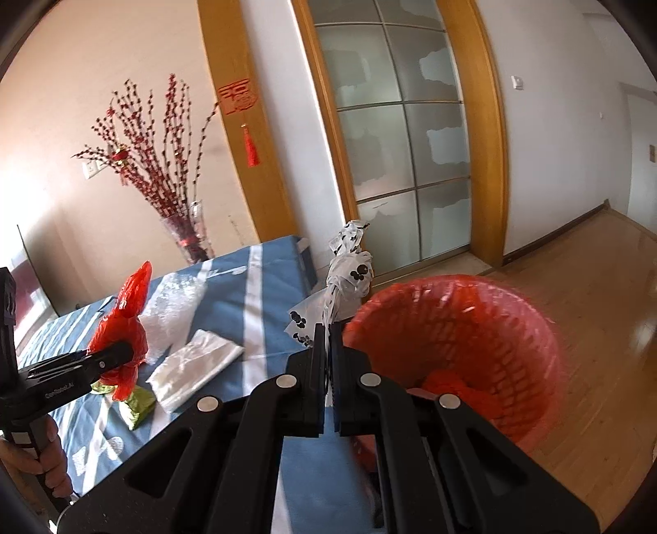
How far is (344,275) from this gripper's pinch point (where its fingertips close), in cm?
3.7

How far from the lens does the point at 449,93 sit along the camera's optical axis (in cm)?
112.8

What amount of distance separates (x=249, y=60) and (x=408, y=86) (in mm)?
874

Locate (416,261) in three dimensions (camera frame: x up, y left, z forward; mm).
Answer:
(41, -590, 1623)

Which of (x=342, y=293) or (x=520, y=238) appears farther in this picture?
(x=520, y=238)

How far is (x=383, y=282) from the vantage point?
1600mm

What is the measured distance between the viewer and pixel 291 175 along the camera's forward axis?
916 mm

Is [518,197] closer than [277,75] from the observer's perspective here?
No

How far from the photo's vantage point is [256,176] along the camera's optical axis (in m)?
0.866

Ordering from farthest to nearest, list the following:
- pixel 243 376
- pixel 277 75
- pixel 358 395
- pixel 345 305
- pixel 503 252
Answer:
1. pixel 503 252
2. pixel 277 75
3. pixel 243 376
4. pixel 345 305
5. pixel 358 395

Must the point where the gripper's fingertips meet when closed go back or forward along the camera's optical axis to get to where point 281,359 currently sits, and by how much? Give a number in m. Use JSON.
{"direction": "forward", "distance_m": 0.147}

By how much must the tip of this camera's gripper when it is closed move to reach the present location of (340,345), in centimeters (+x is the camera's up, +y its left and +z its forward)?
(0.4, -0.4, -2.7)

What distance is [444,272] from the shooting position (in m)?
1.554

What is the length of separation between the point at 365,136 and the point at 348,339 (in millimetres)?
1174

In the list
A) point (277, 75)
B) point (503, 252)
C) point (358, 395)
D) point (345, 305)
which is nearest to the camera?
point (358, 395)

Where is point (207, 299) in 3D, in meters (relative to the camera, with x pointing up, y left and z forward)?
(-0.060, 0.223, 0.428)

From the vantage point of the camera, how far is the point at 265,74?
2.322ft

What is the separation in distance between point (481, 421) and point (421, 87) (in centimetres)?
155.2

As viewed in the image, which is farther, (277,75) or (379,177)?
(379,177)

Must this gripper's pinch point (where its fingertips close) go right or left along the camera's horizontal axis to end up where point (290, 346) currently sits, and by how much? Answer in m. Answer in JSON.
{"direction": "left", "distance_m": 0.047}

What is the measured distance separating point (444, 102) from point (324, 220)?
3.470 ft

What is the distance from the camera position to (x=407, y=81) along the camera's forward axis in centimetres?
105.9

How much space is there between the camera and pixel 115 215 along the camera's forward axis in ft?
2.565

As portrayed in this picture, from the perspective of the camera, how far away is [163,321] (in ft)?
1.185

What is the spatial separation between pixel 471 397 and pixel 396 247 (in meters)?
1.275

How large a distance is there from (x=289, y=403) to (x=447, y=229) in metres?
1.724

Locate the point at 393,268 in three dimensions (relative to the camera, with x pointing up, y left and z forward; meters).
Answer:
(-0.005, -0.426, 1.605)
